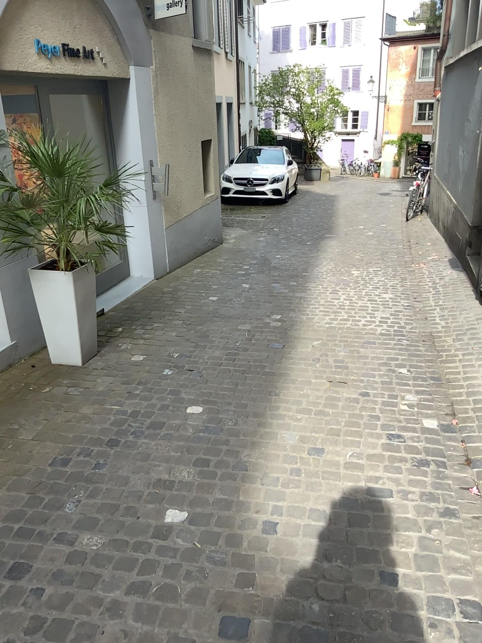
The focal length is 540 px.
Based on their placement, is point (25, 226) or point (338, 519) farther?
point (25, 226)

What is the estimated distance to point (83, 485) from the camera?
2488 mm

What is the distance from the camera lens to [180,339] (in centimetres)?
423

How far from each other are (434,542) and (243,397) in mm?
1462

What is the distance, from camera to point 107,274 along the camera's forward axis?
16.3 feet

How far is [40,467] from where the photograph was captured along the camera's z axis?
2623 mm

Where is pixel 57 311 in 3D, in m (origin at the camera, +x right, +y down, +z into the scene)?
(-1.24, -0.02, 3.65)

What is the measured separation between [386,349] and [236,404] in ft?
4.61

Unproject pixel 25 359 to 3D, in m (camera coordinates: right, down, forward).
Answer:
(-1.53, 0.32, 3.82)

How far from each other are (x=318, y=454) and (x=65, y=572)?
1300 millimetres

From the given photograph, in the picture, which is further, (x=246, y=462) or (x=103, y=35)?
(x=103, y=35)

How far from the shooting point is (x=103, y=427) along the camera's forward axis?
2.98 m

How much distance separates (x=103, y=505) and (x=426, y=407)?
193 centimetres

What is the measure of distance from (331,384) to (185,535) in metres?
1.60

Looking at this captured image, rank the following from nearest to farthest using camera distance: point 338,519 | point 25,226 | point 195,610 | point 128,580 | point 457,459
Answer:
point 195,610 < point 128,580 < point 338,519 < point 457,459 < point 25,226

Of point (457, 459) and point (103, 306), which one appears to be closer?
point (457, 459)

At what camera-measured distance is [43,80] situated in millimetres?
4352

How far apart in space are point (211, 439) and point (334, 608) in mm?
1171

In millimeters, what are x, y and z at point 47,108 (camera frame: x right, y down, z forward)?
(-1563, -1678, 4359)

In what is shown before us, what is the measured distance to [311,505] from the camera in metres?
2.35

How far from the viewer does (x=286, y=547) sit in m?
2.11

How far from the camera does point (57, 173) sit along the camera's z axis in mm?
3305

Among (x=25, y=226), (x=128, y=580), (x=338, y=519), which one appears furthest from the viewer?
(x=25, y=226)
